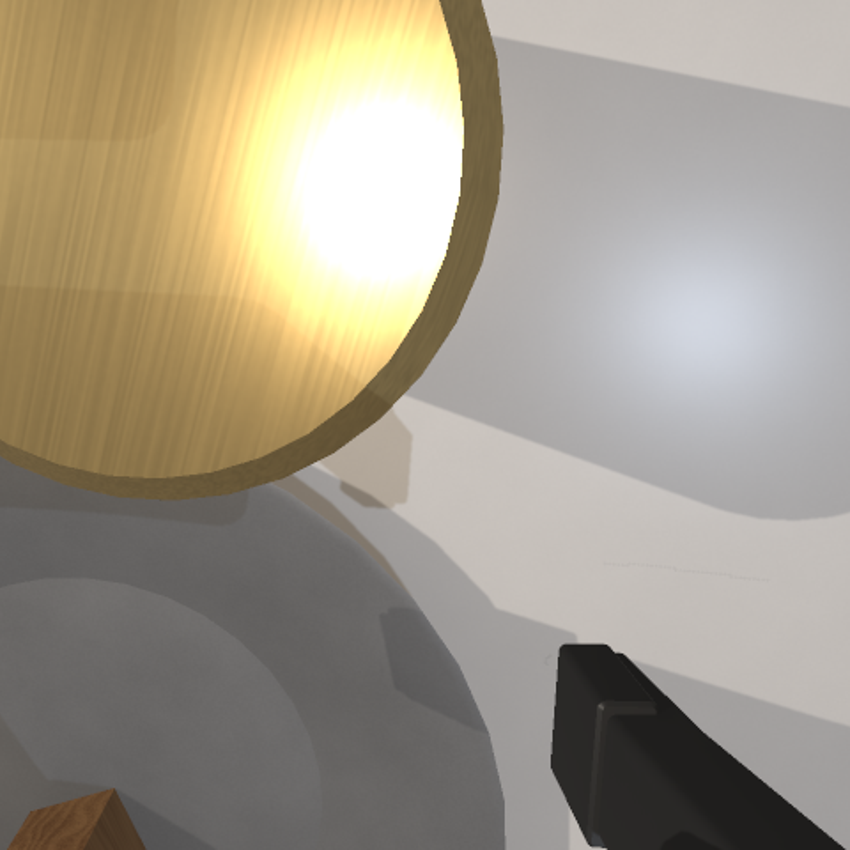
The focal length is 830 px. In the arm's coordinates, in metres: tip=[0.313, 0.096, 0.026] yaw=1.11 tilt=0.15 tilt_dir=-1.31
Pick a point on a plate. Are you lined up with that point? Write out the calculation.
Plate: pixel (112, 657)
Spot straight below the gripper: (300, 523)
Offset right in the picture ≈ -0.051 m
Offset up in the picture ≈ -0.048 m
Picture right, in the arm's axes = (cos(yaw), sin(yaw)) = (cos(1.11), sin(1.11)) = (0.445, 0.896)
Picture up, in the arm's axes = (-sin(yaw), cos(yaw)) = (-0.896, 0.445)
Move = offset right × picture right + offset up × picture up = -0.051 × (0.445, 0.896) + (-0.048) × (-0.896, 0.445) = (0.020, -0.067) m
New position = tip + move = (0.313, 0.096) + (0.020, -0.067) = (0.333, 0.029) m
Length of the move = √(0.020² + (-0.067)²) = 0.070 m
Lined up (within 0.02 m)? 0.070 ≥ 0.02, so no
